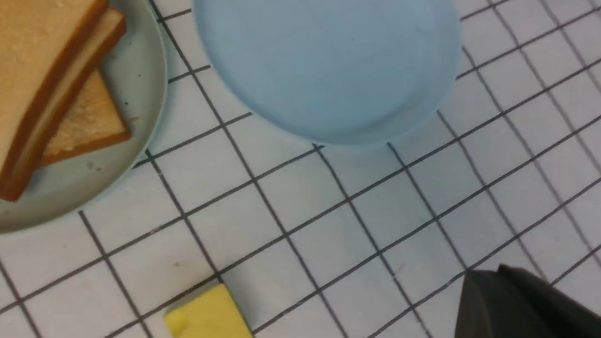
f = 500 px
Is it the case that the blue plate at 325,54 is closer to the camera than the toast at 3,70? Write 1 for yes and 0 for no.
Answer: 0
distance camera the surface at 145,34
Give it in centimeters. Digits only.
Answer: 30.7
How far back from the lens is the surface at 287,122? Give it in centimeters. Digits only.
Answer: 32.6
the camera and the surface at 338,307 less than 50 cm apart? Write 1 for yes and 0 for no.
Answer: 1
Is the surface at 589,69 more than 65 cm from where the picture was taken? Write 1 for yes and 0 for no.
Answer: 0
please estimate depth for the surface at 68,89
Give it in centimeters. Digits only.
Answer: 26.4
